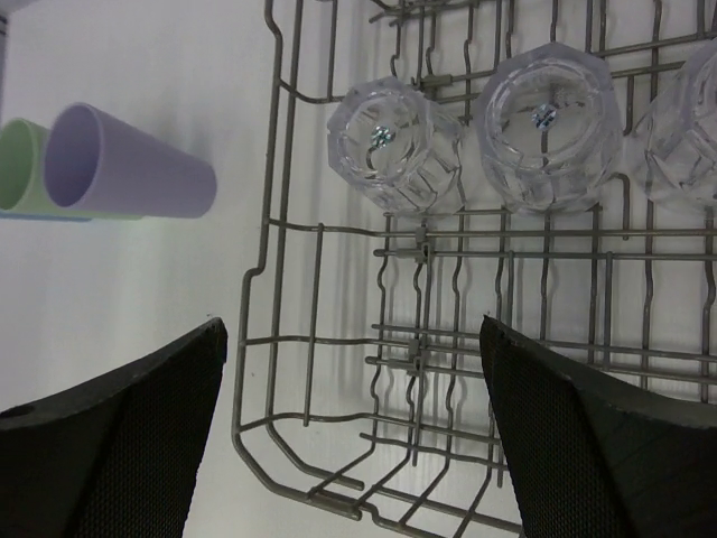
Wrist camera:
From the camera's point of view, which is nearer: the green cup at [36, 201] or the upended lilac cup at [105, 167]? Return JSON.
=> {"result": "upended lilac cup"}
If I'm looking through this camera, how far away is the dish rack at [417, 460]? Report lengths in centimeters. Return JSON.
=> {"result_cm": 32.4}
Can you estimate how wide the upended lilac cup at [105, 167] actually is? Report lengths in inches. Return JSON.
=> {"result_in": 2.9}
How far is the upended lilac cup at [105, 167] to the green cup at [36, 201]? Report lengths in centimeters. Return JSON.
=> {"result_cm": 11.1}
